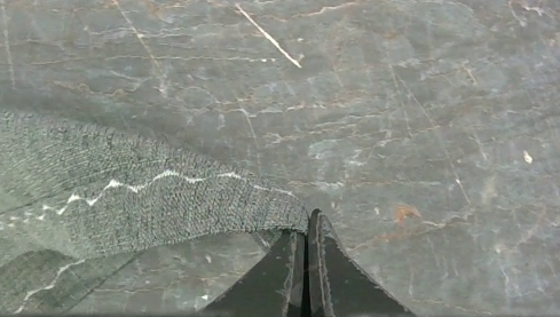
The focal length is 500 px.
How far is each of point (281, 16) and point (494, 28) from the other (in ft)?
0.63

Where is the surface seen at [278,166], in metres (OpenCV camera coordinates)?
(0.000, 0.006, 0.350)

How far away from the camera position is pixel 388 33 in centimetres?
40.2

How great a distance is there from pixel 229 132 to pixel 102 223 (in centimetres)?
10.9

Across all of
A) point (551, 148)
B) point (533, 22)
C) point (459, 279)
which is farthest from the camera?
point (533, 22)

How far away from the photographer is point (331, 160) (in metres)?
0.36

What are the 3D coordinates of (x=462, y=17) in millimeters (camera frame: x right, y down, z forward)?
(159, -123, 423)

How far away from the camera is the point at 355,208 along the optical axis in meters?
0.35

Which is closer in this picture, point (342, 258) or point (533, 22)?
point (342, 258)

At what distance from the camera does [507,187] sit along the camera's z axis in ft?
1.25

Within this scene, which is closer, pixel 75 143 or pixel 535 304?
pixel 75 143

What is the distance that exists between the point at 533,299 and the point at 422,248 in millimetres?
96

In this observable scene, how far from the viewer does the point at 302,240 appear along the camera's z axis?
0.12 meters

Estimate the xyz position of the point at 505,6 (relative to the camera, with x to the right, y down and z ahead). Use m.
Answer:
(0.205, -0.138, 0.437)

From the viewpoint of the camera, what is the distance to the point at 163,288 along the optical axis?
0.31m

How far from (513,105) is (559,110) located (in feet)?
0.15

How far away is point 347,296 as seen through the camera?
84mm

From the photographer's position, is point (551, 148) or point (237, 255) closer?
point (237, 255)

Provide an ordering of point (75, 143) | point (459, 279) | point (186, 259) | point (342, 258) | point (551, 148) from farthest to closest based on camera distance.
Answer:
point (551, 148) > point (459, 279) > point (186, 259) > point (75, 143) > point (342, 258)

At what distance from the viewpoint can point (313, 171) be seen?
0.35 m

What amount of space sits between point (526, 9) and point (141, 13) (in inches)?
13.20

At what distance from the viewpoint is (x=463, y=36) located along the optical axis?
16.43 inches

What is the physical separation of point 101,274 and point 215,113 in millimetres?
129
